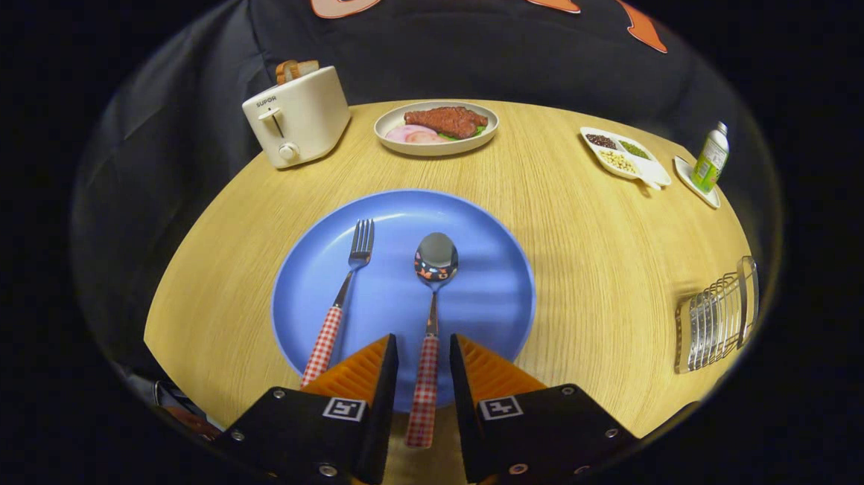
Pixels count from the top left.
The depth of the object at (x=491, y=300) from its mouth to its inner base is 0.03 meters.
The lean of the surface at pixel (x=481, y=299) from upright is 81 degrees.
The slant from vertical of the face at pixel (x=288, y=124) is 1 degree.
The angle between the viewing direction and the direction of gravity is 34 degrees.
